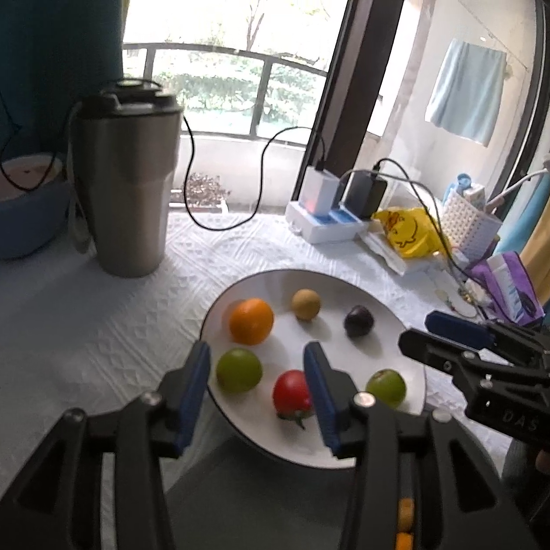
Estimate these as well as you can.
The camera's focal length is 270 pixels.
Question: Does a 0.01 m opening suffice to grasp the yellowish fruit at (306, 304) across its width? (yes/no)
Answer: No

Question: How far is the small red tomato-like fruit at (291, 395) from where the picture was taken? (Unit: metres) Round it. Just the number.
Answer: 0.15

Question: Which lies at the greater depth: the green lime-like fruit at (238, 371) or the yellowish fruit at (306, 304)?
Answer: yellowish fruit

